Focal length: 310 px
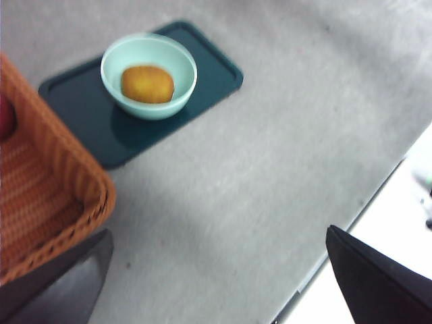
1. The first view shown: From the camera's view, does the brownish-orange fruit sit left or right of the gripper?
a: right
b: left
b: left
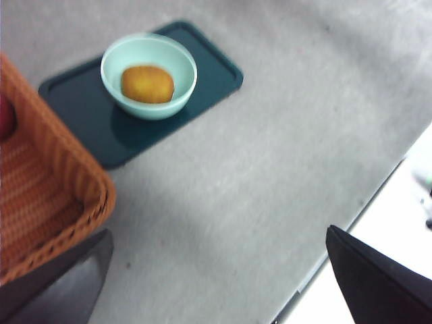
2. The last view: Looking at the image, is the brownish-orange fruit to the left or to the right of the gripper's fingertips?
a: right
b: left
b: left
